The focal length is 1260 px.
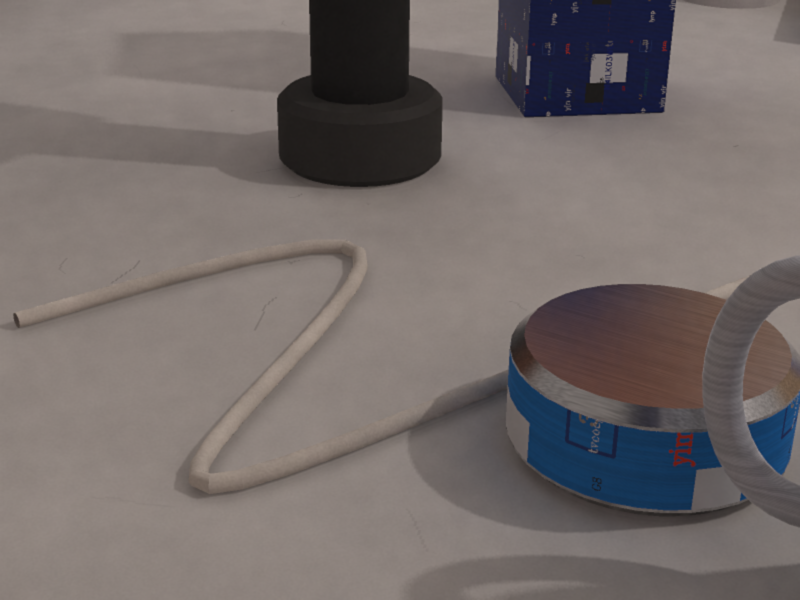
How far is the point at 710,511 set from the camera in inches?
13.69

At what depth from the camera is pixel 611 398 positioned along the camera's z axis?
13.32 inches

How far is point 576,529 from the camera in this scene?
1.128 feet

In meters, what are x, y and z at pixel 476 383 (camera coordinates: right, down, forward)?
(0.025, 0.027, 0.403)

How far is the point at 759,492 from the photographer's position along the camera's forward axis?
1.024 feet

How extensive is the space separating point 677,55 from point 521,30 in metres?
0.162

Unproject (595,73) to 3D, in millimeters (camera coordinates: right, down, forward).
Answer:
(103, -119, 661)

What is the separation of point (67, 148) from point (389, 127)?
169 mm

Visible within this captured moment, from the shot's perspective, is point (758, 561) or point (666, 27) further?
point (666, 27)

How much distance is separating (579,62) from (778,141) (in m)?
0.109

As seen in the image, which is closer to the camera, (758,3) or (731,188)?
(731,188)

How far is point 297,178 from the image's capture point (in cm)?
58.3

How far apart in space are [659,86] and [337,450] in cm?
37.2

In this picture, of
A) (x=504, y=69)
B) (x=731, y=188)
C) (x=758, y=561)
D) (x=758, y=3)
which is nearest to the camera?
(x=758, y=561)

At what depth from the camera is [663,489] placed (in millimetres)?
341

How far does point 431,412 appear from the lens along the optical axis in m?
0.391

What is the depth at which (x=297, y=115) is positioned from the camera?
0.567 metres

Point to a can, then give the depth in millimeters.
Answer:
[639, 398], 339 millimeters
